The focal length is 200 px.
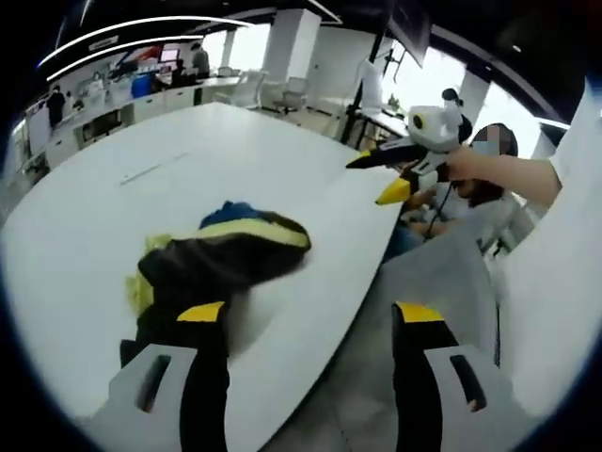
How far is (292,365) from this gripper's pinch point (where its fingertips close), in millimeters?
136

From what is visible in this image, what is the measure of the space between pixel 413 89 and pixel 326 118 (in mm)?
2211

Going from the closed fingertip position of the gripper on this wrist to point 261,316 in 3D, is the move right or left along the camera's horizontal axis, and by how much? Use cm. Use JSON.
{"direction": "left", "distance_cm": 5.8}

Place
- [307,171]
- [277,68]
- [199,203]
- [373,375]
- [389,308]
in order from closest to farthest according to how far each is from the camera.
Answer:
[373,375] < [389,308] < [199,203] < [307,171] < [277,68]

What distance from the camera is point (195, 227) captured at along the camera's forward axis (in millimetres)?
305

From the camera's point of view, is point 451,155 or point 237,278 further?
point 451,155

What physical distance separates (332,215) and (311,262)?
0.132 metres

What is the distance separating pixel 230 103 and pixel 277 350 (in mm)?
2347

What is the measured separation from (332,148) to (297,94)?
309.7 centimetres

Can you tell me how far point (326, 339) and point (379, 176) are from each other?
1.750 feet

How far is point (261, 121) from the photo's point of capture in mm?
801

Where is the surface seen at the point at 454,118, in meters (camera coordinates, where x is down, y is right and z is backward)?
(-0.147, 0.208, -0.199)

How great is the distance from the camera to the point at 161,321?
0.501 feet

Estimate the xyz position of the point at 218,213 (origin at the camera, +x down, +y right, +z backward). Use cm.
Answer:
(-1.3, -14.2, -29.2)

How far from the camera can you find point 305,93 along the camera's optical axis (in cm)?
320.1

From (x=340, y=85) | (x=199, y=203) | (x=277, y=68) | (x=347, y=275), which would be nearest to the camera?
(x=347, y=275)

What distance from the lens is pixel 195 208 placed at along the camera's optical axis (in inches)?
13.25

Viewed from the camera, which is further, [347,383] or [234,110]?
[234,110]

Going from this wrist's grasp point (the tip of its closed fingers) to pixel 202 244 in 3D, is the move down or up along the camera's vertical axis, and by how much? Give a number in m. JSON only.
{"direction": "up", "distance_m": 0.023}

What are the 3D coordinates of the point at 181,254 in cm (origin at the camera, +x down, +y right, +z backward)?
(3.8, -14.6, -19.1)

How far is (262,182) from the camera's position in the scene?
444mm

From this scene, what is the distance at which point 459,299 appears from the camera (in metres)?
0.162

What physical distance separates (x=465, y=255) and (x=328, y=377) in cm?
23.8

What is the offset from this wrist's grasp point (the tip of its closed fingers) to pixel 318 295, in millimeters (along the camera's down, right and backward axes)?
(54, 16, -147)

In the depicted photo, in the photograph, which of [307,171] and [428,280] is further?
[307,171]

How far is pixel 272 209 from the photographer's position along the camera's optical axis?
0.383m

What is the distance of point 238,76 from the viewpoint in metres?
3.674
